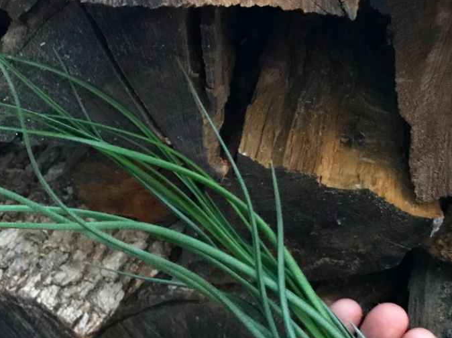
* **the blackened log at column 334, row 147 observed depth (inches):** 17.8
